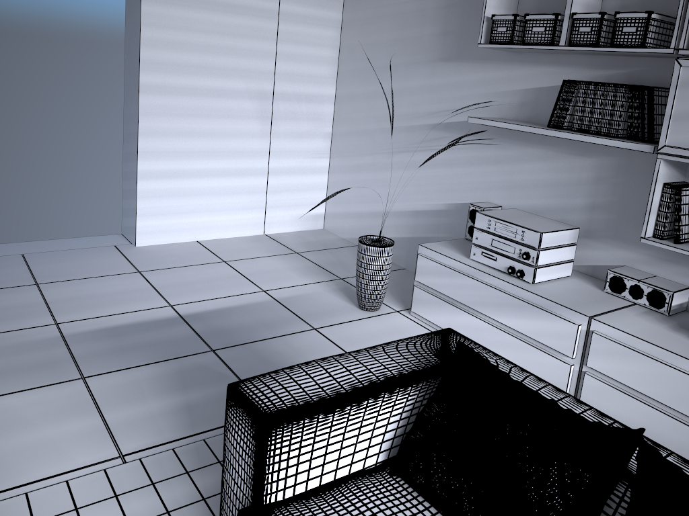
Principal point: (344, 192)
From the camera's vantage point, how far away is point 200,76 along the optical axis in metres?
4.39

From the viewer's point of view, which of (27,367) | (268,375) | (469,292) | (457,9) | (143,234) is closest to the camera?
(268,375)

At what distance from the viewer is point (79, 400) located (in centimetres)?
243

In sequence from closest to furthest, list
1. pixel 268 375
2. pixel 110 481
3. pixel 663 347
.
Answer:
pixel 268 375
pixel 110 481
pixel 663 347

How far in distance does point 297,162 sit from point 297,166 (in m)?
0.04

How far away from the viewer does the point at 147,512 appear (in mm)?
1872

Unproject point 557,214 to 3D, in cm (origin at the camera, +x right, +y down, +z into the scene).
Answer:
(122, 13, 338)

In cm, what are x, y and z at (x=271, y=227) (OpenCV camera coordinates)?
(-62, 30, 504)

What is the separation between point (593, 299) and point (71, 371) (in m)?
2.44

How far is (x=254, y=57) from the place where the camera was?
181 inches

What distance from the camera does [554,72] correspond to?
3.36 meters

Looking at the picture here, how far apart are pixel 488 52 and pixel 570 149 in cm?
85

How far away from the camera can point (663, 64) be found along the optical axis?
9.42ft

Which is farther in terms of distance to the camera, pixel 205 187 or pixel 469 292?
pixel 205 187

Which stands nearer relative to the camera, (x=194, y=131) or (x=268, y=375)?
(x=268, y=375)

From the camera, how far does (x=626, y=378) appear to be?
2489 mm

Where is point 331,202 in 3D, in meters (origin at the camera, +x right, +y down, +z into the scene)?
(-0.12, 0.09, 5.24)

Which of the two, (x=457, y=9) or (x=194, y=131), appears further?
(x=194, y=131)

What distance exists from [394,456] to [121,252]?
3022mm

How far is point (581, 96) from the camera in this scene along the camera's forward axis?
299cm

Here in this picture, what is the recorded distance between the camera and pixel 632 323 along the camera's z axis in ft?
8.57

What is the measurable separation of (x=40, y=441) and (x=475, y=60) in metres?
3.11

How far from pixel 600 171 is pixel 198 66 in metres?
2.84
